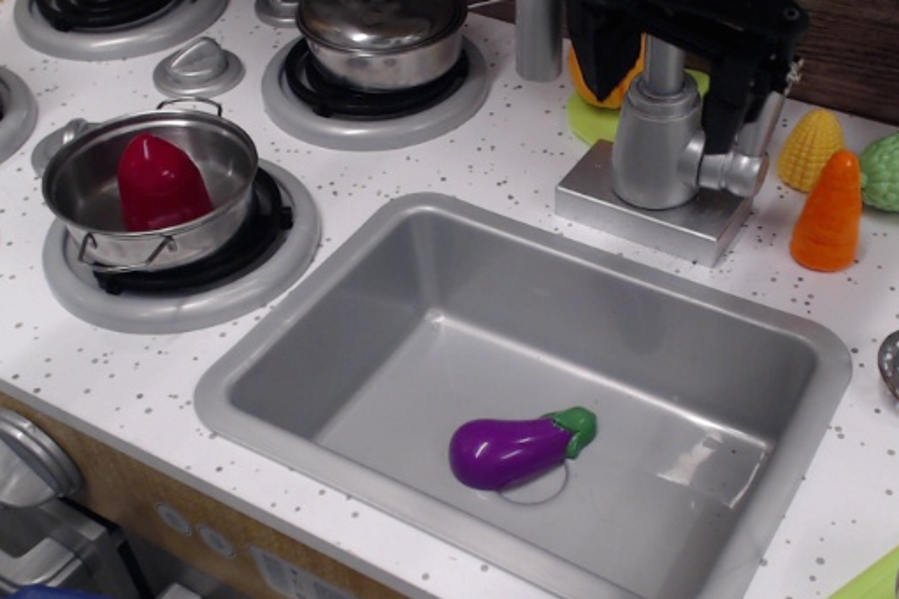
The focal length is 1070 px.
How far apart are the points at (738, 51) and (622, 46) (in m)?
0.074
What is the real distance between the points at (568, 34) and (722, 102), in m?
0.067
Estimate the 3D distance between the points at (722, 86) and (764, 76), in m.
0.015
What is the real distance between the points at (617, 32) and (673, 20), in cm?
4.1
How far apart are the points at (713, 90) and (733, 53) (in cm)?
1.6
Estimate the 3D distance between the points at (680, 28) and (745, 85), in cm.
3.3
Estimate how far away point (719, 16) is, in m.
0.356
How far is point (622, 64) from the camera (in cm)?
43.4
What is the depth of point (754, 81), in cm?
37.1
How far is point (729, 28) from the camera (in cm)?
37.6
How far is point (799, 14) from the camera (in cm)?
35.1
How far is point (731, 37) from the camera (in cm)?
37.3
